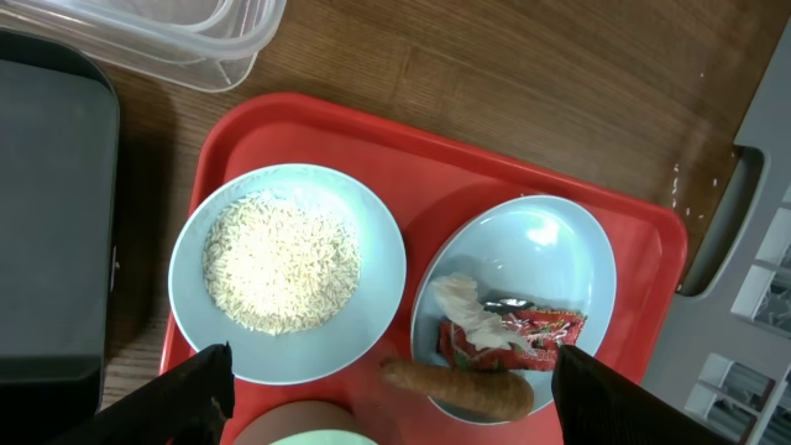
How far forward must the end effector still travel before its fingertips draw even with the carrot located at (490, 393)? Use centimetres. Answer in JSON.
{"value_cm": 12.9}

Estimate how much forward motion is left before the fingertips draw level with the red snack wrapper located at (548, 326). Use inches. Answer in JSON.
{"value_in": 7.2}

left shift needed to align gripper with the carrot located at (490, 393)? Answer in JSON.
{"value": false}

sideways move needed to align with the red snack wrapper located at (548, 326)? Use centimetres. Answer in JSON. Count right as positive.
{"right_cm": 12.3}

